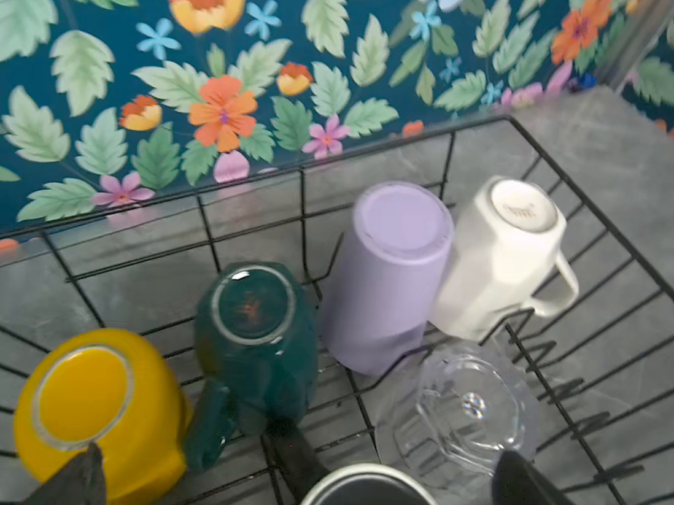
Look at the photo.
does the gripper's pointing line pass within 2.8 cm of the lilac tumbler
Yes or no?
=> No
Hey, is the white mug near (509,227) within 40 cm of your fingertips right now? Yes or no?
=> Yes
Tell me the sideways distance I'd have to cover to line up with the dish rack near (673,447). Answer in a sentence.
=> To line the gripper up with the dish rack, it needs to move 30.1 cm to the right.
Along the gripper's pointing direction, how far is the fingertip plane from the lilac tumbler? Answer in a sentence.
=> Along where the gripper points, the separation between its tips and the lilac tumbler is 14.6 cm.
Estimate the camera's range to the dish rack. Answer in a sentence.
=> From where the picture was taken, the dish rack is about 32.7 cm away.
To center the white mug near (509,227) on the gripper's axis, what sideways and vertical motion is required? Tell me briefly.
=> You'd move 13.9 cm to the right and 2.4 cm down.
